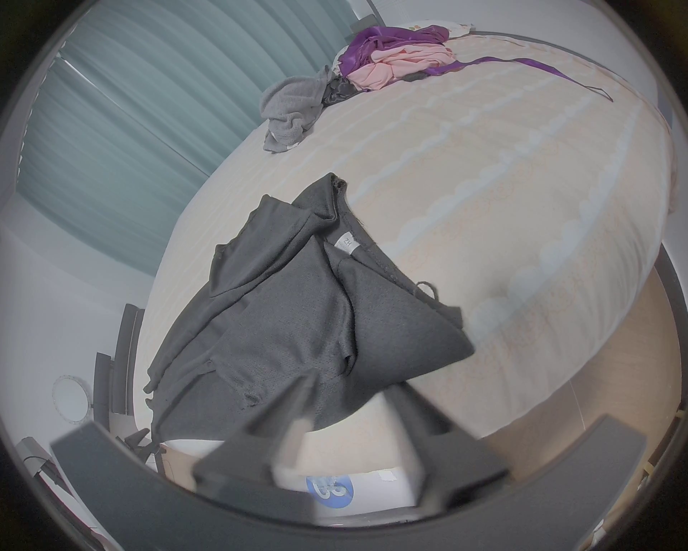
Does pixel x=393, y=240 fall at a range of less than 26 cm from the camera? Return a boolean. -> true
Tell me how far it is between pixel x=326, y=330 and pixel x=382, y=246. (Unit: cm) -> 7.8 cm
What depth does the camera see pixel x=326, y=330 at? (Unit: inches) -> 5.7 in
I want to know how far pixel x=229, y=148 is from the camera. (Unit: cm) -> 115.3 cm
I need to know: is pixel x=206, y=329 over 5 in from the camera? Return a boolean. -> true
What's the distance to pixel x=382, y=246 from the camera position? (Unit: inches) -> 5.4 in
